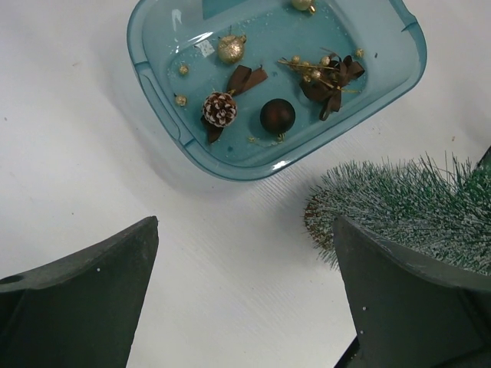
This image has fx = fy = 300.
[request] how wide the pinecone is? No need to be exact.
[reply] 43 mm
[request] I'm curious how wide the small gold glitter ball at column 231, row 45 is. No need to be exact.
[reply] Close to 36 mm.
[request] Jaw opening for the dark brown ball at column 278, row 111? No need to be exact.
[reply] About 45 mm.
